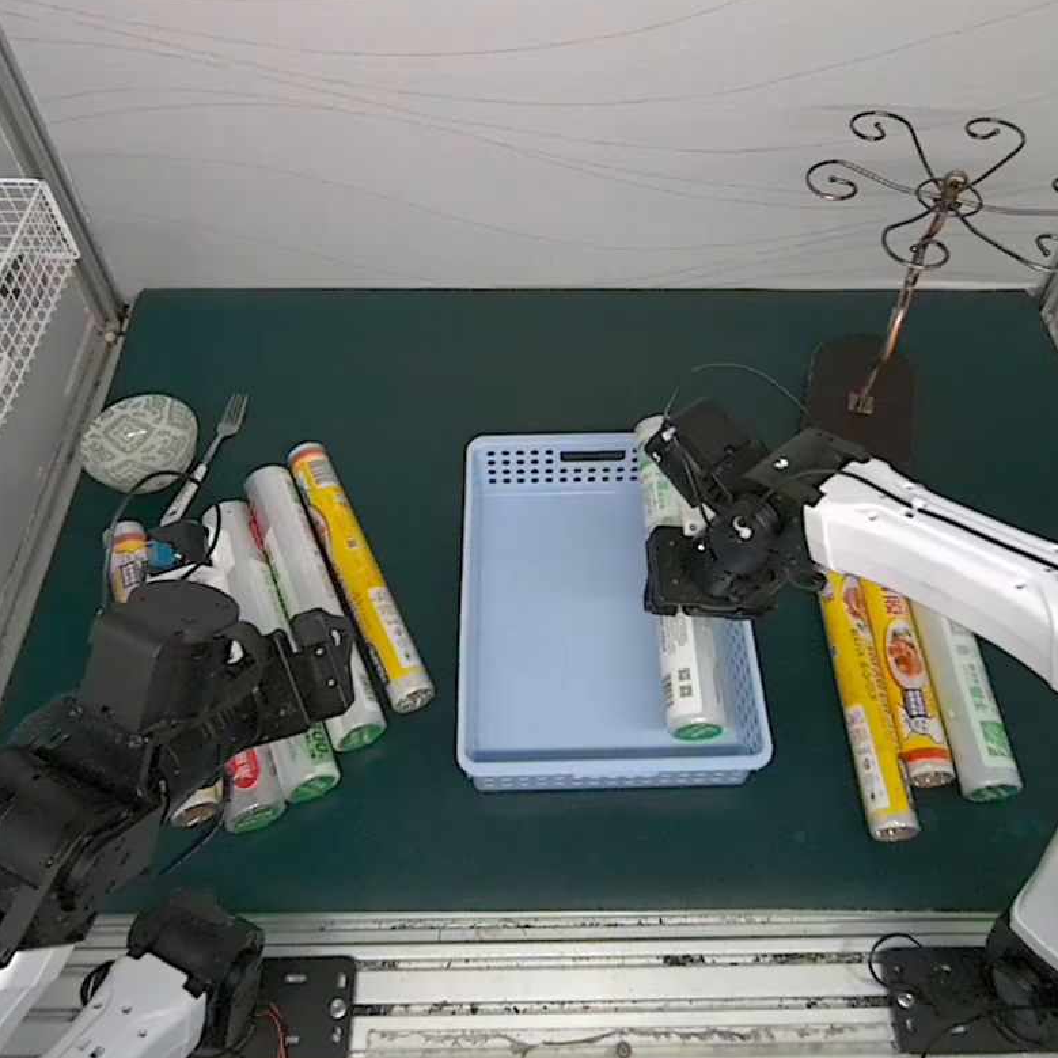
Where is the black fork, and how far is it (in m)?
(238, 405), 1.114 m
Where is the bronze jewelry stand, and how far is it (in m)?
(860, 386), 1.096 m
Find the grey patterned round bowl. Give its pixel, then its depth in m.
(141, 444), 1.066 m
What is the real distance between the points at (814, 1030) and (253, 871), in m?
0.457
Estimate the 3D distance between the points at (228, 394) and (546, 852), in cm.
59.5
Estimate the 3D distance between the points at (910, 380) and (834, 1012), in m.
0.647
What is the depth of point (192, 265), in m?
1.208
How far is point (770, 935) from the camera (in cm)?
80.6
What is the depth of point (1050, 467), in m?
1.089
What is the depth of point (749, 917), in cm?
81.7
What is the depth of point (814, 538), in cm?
61.7
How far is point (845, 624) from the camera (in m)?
0.927
